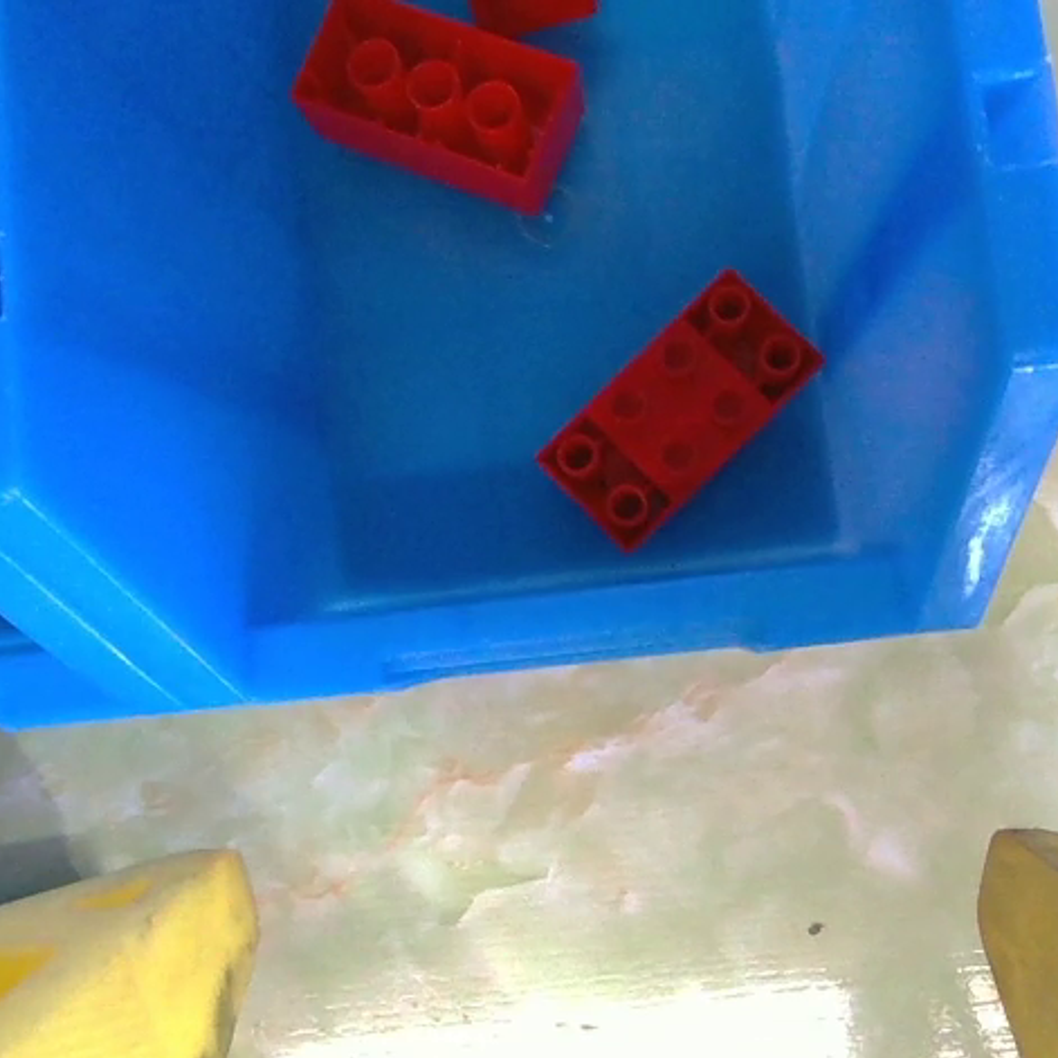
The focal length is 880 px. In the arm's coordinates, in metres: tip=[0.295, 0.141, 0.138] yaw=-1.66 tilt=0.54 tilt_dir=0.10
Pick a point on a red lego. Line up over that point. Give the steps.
Red lego: at (400, 84)
Where the gripper would land: (671, 731)
Error right in the image ≈ -0.060 m
Error up in the image ≈ 0.160 m
Image right, in the arm's axes = (cos(yaw), sin(yaw)) = (cos(-1.66), sin(-1.66)) = (-0.089, -0.996)
Image up, in the arm's axes = (-sin(yaw), cos(yaw)) = (0.996, -0.089)
Move = error right × image right + error up × image up = -0.060 × (-0.089, -0.996) + 0.160 × (0.996, -0.089) = (0.165, 0.046) m
Target = tip + move = (0.295, 0.141) + (0.165, 0.046) = (0.460, 0.187) m
Length of the move = √(0.165² + 0.046²) = 0.171 m
Lined up before the move (within 0.02 m)? 0.171 ≥ 0.02, so no
